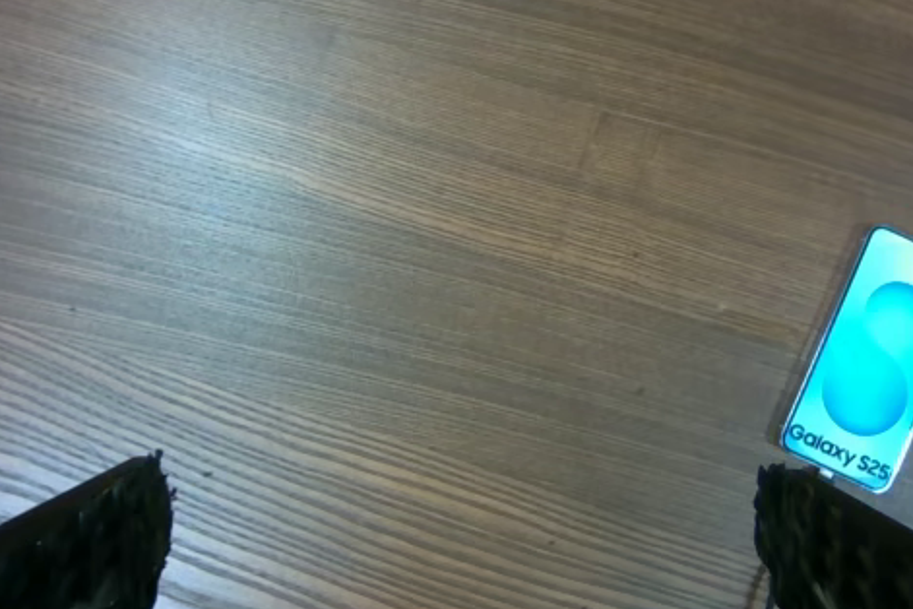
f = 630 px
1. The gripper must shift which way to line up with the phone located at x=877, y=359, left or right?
I'd say right.
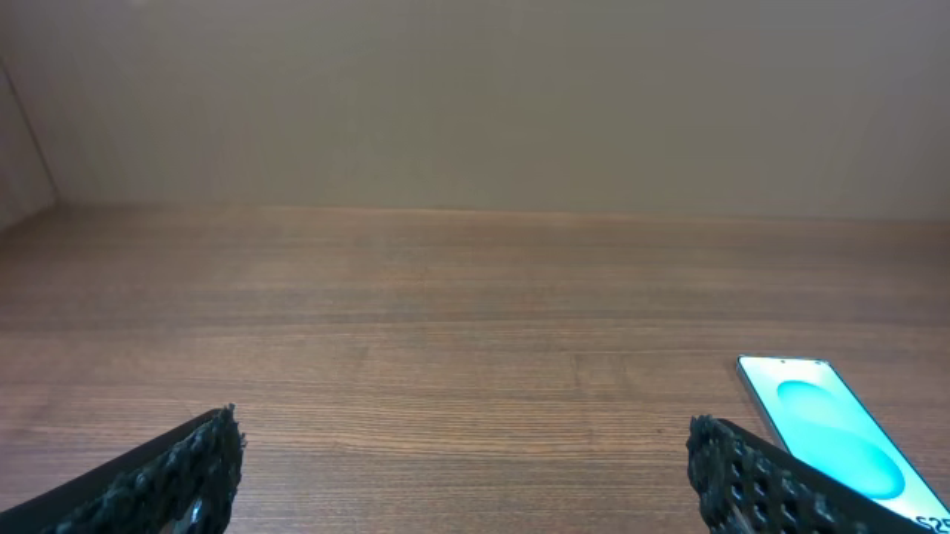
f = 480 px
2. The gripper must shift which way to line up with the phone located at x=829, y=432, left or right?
I'd say right.
